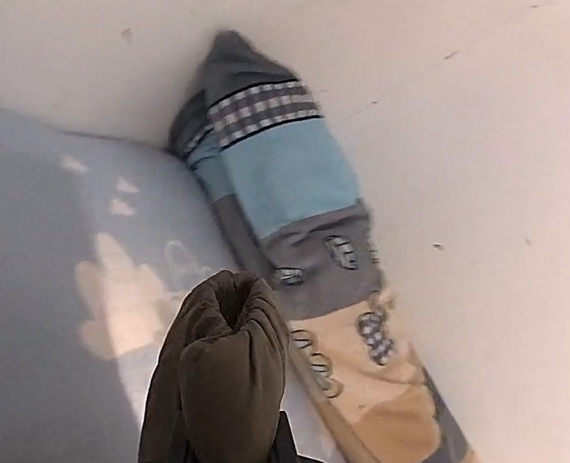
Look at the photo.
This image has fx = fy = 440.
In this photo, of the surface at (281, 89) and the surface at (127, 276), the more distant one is the surface at (281, 89).
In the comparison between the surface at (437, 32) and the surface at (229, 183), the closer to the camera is the surface at (229, 183).
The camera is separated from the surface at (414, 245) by 102 centimeters.
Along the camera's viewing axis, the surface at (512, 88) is 96 centimeters out.
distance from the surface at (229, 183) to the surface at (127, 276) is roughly 27 centimeters
